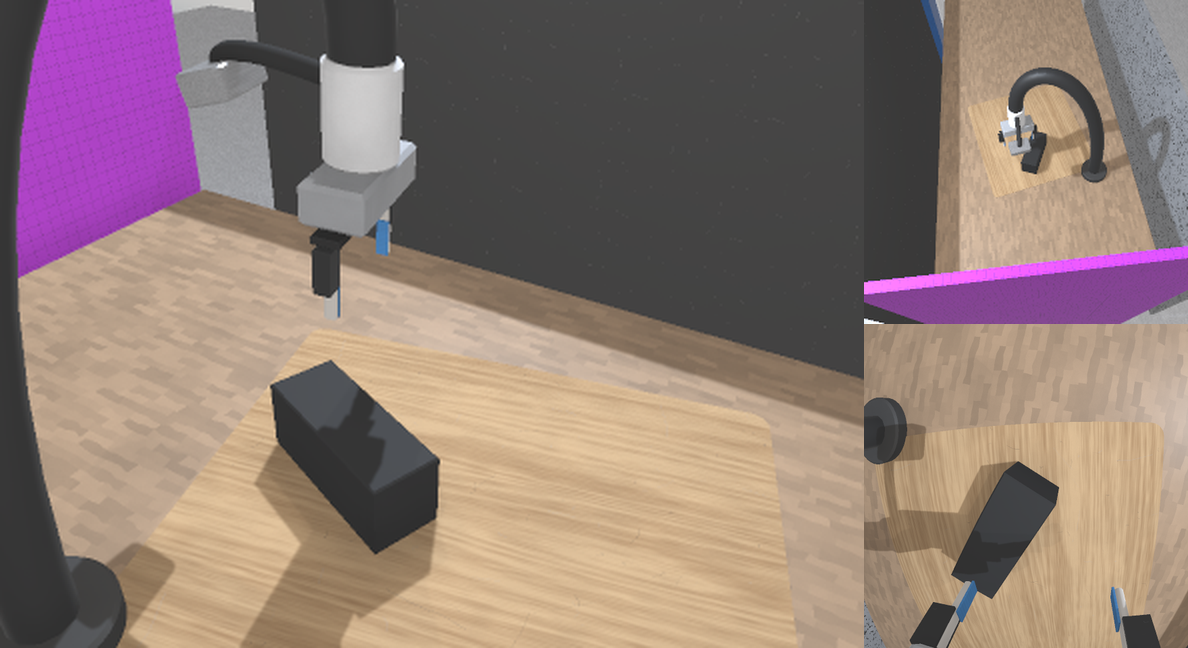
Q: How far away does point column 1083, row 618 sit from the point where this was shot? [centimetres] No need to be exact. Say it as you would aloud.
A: thirty-two centimetres
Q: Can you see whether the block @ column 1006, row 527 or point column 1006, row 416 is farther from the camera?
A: point column 1006, row 416
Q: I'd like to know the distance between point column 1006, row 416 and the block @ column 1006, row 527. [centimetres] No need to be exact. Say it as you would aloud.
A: twelve centimetres
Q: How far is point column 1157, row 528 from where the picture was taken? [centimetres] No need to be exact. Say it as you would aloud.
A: twenty-six centimetres
